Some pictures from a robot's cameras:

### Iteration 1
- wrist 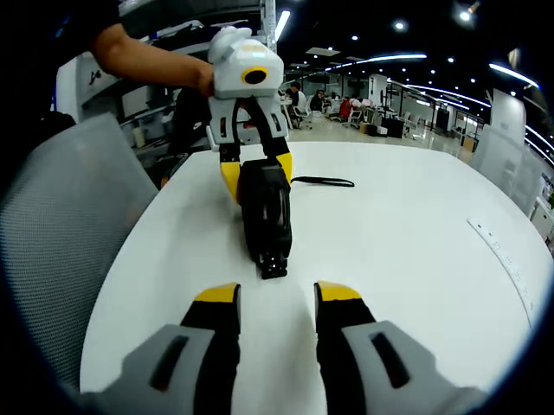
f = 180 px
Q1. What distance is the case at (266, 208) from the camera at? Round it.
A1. Approx. 0.15 metres

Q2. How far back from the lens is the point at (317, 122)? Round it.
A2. Approx. 4.56 metres

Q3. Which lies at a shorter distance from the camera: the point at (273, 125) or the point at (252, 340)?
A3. The point at (252, 340)


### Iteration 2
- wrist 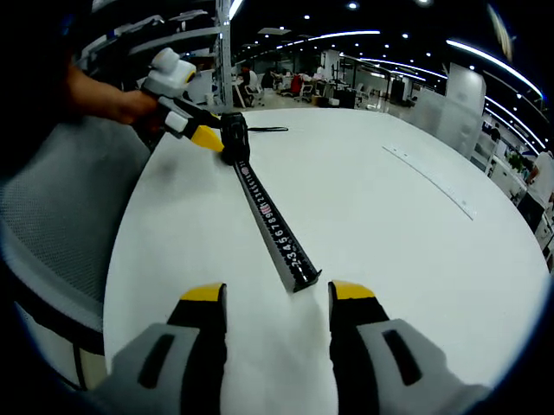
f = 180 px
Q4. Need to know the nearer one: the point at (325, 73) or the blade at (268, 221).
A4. The blade at (268, 221)

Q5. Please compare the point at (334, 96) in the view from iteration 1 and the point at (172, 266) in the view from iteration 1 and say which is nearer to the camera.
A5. The point at (172, 266) in the view from iteration 1

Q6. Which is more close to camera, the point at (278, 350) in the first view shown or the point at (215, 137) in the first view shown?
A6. The point at (278, 350) in the first view shown

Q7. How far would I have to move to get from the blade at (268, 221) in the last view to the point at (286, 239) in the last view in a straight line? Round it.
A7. Approx. 0.03 metres

